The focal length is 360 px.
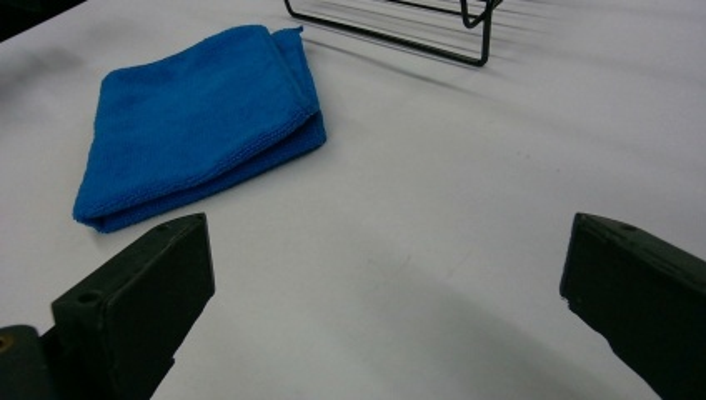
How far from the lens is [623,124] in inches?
7.06

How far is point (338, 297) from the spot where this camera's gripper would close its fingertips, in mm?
57

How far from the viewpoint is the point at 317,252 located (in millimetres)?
171

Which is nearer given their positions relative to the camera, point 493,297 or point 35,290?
point 493,297

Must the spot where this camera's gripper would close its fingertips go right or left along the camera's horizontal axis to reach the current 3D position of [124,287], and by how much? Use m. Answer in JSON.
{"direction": "left", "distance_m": 0.047}

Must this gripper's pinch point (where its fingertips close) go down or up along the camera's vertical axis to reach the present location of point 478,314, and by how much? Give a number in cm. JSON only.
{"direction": "down", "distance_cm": 3.7}

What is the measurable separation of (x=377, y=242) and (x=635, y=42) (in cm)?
19.9

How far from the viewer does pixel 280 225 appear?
18.6 centimetres

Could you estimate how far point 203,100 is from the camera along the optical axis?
25.3cm

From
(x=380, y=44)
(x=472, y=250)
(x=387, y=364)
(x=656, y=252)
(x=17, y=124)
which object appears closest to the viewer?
(x=656, y=252)

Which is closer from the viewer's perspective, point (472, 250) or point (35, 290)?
point (472, 250)

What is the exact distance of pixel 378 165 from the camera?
0.197 meters

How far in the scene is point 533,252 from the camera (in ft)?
0.487

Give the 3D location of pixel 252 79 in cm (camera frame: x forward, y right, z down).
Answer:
(25.2, -7.0, -8.4)

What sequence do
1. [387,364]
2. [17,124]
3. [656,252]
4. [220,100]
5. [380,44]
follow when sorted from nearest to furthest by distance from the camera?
[656,252] → [387,364] → [220,100] → [380,44] → [17,124]

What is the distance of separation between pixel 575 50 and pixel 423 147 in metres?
0.119

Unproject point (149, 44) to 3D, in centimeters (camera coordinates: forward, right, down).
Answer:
(37.2, -21.0, -16.1)

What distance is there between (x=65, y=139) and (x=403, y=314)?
0.305 metres

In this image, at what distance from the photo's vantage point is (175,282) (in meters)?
0.074

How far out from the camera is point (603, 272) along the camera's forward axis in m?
0.075

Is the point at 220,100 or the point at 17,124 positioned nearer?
the point at 220,100

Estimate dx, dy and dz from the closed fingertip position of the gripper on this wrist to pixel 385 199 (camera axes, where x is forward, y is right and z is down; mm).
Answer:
(69, 8, -7)

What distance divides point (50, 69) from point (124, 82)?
0.184 metres

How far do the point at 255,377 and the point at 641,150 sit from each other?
7.78 inches

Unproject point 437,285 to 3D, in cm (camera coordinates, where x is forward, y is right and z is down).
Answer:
(14.8, 3.5, 3.5)

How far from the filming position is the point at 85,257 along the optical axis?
202 mm

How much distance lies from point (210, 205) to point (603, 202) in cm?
19.6
